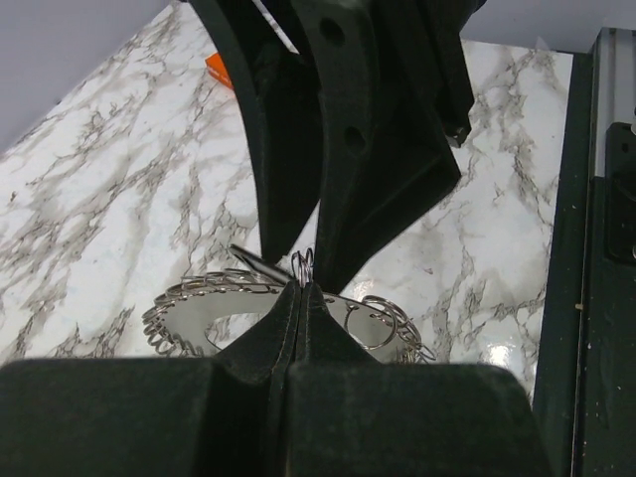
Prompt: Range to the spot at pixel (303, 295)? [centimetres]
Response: Approximately 13.0cm

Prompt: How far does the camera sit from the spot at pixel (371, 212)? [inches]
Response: Approximately 6.1in

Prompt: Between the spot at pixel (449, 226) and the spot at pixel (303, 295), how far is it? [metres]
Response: Approximately 0.322m

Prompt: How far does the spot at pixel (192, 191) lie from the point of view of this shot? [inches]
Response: Approximately 18.6in

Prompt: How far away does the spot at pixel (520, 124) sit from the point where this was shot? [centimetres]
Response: Approximately 49.0cm

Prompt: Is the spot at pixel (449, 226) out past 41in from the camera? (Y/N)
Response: N

